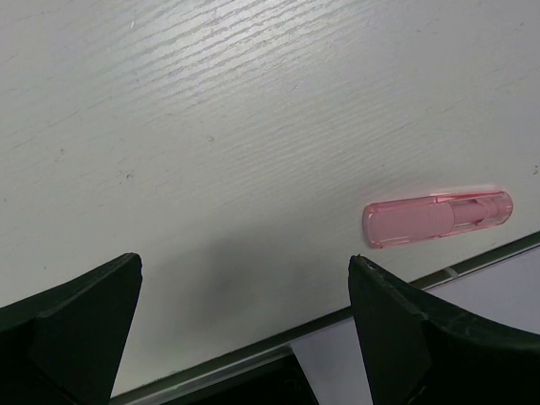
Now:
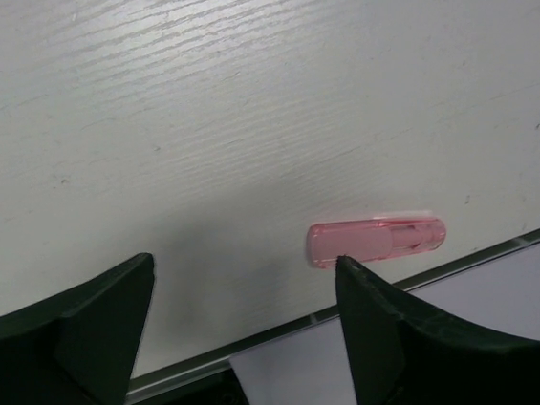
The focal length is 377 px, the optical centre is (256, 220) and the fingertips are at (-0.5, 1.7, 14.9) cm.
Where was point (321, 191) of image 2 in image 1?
[374, 170]
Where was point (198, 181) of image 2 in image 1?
[251, 167]
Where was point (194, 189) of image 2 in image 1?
[248, 176]
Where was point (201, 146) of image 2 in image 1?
[252, 134]
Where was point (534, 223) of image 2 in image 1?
out of view
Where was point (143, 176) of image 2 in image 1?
[200, 166]
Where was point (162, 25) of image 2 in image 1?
[211, 21]
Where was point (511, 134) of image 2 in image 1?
out of view
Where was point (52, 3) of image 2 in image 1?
[113, 14]
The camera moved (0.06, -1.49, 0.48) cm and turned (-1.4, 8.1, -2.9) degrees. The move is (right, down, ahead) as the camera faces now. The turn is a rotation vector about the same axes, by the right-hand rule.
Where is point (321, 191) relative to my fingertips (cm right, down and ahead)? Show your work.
In image 1: (374, 170)
Lens distortion: small
With the camera's turn undone = (374, 170) rotated by (1.4, -8.1, 2.9) degrees = (320, 167)
Parallax in y = 167 - 191 = -24 px
Pixels from centre = 167 - 220 = -53 px
Depth = (focal length * move down - pixels from centre * move ahead) / parallax = (377 * (-1.49) - (-53) * 0.48) / (-24) = (-561.73 - (-25.44)) / (-24) = -536.29 / (-24) = 22.3 cm
Right of the camera = (x - centre x) * depth / focal length = (321 - 256) * 22.3 / 377 = 3.8 cm
Down from the camera = (y - centre y) * depth / focal length = (191 - 220) * 22.3 / 377 = -1.7 cm
Offset = (right, down, depth) - fingertips = (3.8, -1.7, 22.3) - (-0.5, 1.7, 14.9) = (4.3, -3.4, 7.4) cm
Is that point where the fingertips would close? no
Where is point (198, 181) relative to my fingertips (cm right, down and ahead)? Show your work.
In image 1: (251, 167)
Lens distortion: small
With the camera's turn undone = (251, 167) rotated by (1.4, -8.1, 2.9) degrees = (200, 155)
Parallax in y = 155 - 181 = -26 px
Pixels from centre = 155 - 220 = -65 px
Depth = (focal length * move down - pixels from centre * move ahead) / parallax = (377 * (-1.49) - (-65) * 0.48) / (-26) = (-561.73 - (-31.2)) / (-26) = -530.53 / (-26) = 20.4 cm
Right of the camera = (x - centre x) * depth / focal length = (198 - 256) * 20.4 / 377 = -3.1 cm
Down from the camera = (y - centre y) * depth / focal length = (181 - 220) * 20.4 / 377 = -2.1 cm
Offset = (right, down, depth) - fingertips = (-3.1, -2.1, 20.4) - (-0.5, 1.7, 14.9) = (-2.6, -3.8, 5.5) cm
Is that point where the fingertips would close? no
